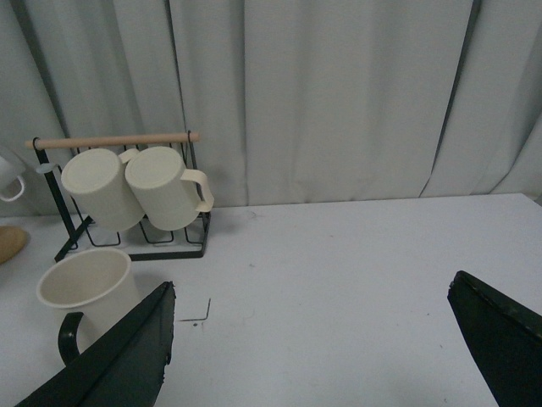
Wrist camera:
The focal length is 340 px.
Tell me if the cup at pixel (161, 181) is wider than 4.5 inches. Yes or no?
no
